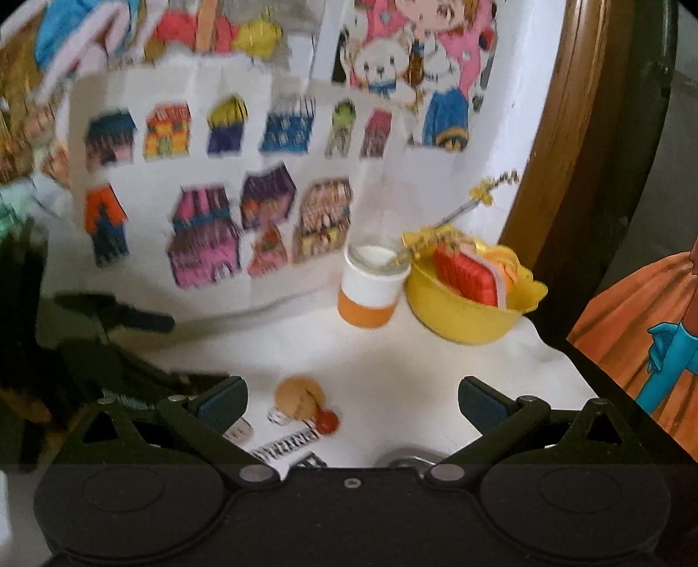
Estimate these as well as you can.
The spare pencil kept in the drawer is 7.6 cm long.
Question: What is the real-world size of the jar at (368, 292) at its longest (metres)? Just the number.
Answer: 0.120

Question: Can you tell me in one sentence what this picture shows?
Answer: A black gripper is over a white surface holding a white and orange container, a yellow bowl with a red item in it and a small tan round object, with colourful drawings on the wall behind.

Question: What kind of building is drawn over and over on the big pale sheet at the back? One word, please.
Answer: Houses

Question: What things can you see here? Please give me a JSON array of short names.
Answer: ["black gripper", "white and orange container", "yellow bowl", "red item in the bowl", "sprig with yellow flowers", "tan round object", "small red round object", "sheet of colourful house drawings", "cartoon poster", "wooden frame", "picture of an orange skirt and blue glove"]

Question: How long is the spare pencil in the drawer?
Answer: The spare pencil is 7.6 cm long.

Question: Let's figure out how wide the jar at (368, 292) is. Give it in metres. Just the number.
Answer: 0.076

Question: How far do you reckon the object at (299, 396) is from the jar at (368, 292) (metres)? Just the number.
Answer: 0.159

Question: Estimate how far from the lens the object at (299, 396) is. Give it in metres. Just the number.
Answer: 0.291

